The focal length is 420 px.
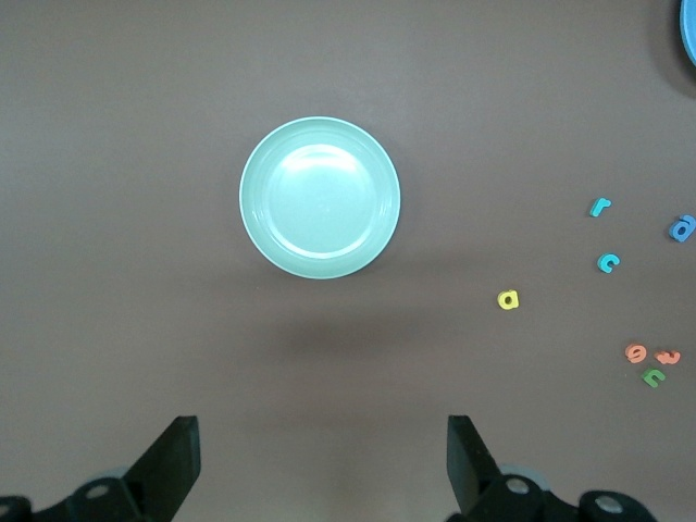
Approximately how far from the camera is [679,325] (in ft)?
1.903

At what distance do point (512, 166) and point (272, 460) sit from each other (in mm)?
527

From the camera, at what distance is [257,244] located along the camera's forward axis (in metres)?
0.524

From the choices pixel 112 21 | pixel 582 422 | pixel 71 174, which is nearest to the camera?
pixel 112 21

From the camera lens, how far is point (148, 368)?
0.582m

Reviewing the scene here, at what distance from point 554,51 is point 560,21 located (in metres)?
0.034

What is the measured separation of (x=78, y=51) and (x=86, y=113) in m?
0.071

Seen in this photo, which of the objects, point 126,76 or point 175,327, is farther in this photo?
point 175,327

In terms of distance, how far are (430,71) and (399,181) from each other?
13.6cm

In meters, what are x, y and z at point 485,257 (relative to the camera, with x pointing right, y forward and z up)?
(0.178, 0.558, 0.011)

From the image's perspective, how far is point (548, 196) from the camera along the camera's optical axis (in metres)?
0.542

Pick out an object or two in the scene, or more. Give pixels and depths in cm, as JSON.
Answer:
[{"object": "green plate", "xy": [320, 198], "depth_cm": 53.2}]

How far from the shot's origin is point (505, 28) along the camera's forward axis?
50.1cm

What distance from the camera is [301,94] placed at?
20.20 inches

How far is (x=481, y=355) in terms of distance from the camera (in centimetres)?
58.5

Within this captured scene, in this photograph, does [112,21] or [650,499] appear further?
[650,499]

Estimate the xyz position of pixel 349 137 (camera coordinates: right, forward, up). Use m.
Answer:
(-0.002, 0.510, 0.155)

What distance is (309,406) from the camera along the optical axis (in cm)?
59.6
